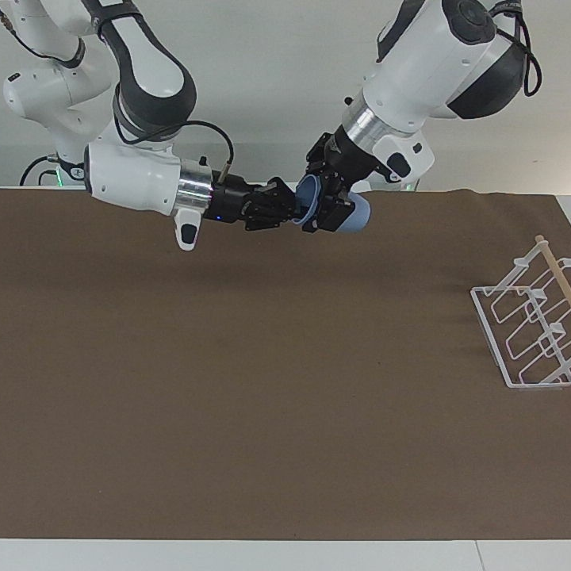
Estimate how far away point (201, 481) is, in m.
0.83
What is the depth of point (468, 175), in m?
2.06
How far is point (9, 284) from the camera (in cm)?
106.2
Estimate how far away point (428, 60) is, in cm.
51.3
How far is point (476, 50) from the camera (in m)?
0.50
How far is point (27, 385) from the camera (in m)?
0.93
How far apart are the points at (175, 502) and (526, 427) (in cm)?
65.0
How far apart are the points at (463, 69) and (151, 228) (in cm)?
78.8
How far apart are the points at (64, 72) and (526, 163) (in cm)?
186.4
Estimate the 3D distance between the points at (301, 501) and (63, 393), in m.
0.47
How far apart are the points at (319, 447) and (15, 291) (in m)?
0.71
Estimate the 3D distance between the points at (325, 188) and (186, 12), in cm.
108.4
